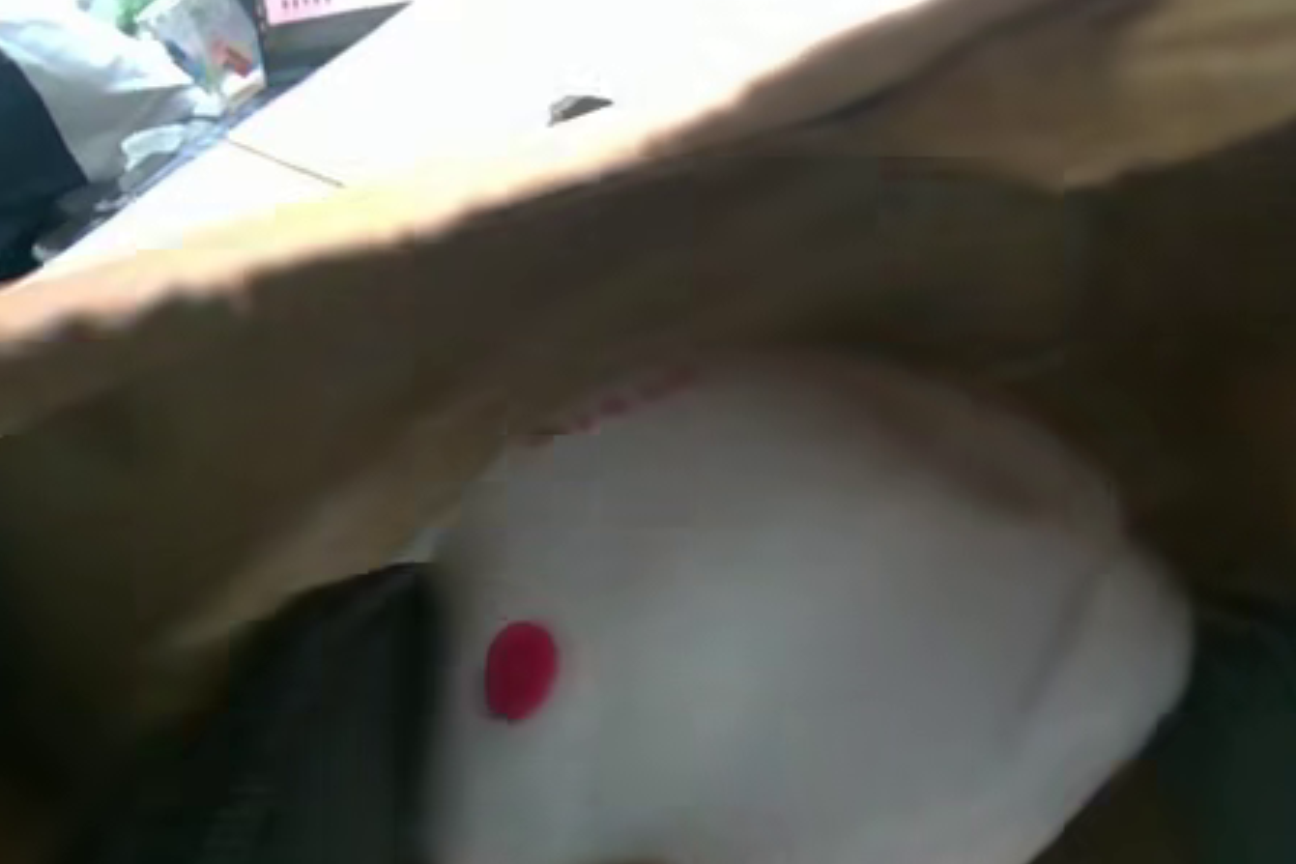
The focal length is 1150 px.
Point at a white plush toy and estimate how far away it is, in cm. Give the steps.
Pixel: (804, 633)
Opposite edges: (445, 694), (1175, 694)
Size in pixels = 1175 - 445 = 730 px
Physical size ≈ 5.6 cm
Distance = focal length * physical size / size in pixels = 1150 * 5.6 / 730 = 8.8 cm
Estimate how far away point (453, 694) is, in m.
0.09
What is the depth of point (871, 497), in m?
0.09
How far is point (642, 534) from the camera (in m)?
0.09
